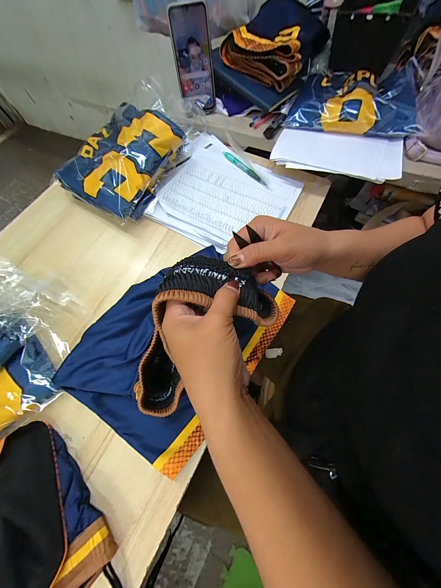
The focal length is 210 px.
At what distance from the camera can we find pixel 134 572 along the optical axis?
27.1 centimetres

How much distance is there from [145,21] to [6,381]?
0.914 m

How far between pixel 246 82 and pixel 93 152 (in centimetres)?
39.0

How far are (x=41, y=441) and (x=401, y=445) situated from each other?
18.22 inches

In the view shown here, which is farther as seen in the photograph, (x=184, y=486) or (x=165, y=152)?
(x=165, y=152)

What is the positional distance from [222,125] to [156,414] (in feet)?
2.065

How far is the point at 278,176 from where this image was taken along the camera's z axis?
495mm

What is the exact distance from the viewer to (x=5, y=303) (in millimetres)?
390

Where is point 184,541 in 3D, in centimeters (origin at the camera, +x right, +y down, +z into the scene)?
(-12.8, 88.8, 75.2)

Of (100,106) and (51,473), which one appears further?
(100,106)

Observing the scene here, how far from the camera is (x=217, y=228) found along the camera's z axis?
446mm

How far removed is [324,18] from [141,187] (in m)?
0.638

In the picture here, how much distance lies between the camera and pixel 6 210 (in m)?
1.571

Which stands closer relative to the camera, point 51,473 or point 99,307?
point 51,473

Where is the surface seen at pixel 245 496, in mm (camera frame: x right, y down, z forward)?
(17, 134, 139)

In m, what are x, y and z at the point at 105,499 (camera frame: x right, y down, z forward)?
(-0.165, 0.293, 0.300)

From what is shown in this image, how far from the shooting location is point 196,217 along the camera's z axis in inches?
17.93

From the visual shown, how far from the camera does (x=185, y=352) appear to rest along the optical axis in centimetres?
15.8

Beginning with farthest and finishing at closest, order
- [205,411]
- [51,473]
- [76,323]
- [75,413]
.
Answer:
[76,323]
[75,413]
[51,473]
[205,411]

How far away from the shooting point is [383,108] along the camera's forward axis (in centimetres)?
42.4

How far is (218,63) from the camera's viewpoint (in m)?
0.484

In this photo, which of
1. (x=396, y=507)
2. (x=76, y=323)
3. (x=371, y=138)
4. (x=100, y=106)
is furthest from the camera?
(x=100, y=106)

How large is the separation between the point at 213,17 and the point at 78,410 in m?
0.897
